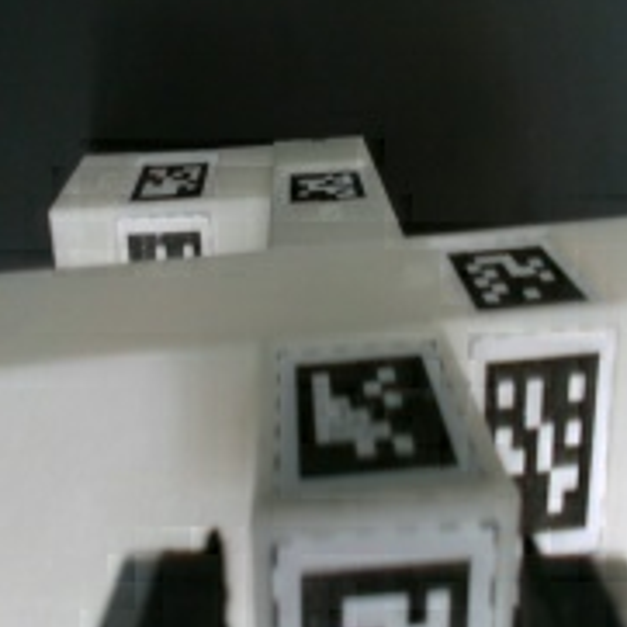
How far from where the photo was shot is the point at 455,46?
0.583 ft

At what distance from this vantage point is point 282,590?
0.213 ft

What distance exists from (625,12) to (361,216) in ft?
0.361

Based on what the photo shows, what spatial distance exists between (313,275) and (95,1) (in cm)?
10.5

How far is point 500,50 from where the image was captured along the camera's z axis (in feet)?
0.586

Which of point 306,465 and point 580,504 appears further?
point 580,504

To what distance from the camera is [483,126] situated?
0.183m

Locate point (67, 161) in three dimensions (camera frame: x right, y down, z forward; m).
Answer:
(-0.079, -0.028, 0.179)

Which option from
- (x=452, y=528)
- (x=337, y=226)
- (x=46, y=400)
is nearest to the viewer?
(x=452, y=528)

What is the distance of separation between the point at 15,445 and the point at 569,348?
0.309 ft

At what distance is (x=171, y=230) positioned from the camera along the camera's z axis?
0.151 m

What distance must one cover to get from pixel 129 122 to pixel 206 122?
24 millimetres

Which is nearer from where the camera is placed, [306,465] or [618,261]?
[306,465]

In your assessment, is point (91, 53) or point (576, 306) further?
point (91, 53)

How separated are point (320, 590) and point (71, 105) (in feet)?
0.480

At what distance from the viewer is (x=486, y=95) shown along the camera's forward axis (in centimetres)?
18.1

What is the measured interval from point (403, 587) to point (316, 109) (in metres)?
0.127

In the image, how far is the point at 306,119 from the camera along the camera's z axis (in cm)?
18.0

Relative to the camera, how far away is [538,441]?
98 mm

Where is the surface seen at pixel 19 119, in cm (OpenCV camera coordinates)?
(-9.3, -3.4, 17.6)

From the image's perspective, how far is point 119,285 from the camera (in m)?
0.108

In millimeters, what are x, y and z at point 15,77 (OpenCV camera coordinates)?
(-93, -41, 174)

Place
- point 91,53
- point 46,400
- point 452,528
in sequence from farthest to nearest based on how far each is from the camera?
1. point 91,53
2. point 46,400
3. point 452,528
